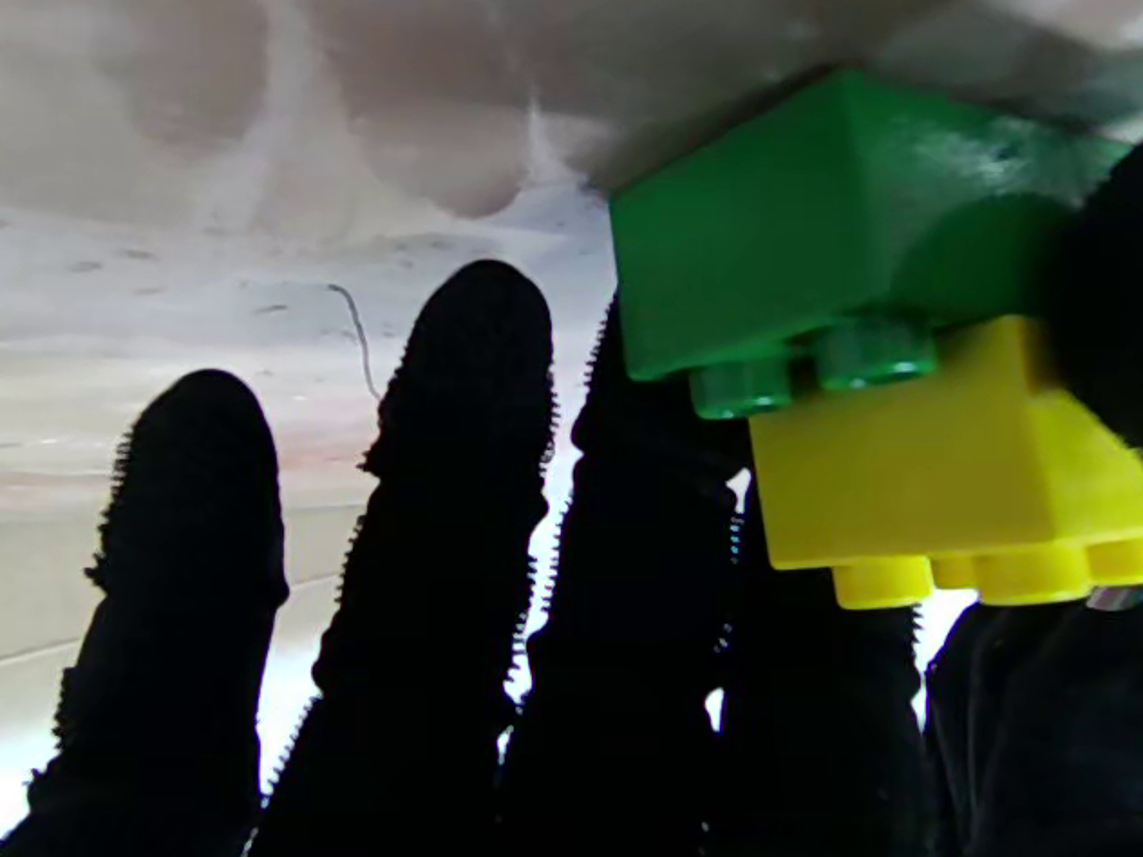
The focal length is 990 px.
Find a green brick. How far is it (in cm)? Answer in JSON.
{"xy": [845, 234], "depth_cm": 7.4}
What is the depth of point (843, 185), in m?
0.07
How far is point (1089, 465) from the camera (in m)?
0.08
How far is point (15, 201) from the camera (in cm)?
9.3
